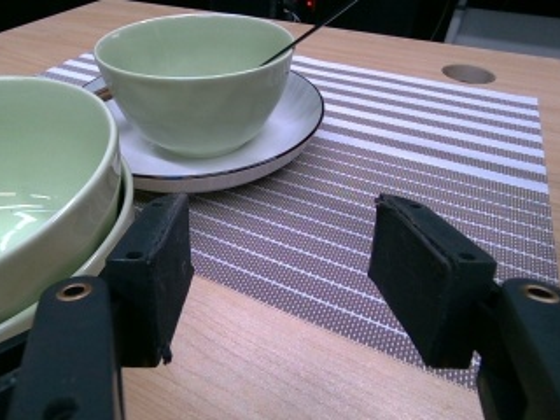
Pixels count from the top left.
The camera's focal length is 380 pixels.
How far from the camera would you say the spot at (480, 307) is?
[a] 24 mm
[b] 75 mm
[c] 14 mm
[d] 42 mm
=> [b]
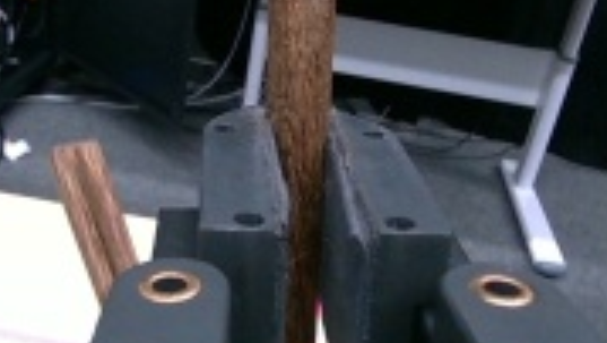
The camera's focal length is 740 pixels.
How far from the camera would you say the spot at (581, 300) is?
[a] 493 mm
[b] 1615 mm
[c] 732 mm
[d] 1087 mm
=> [b]
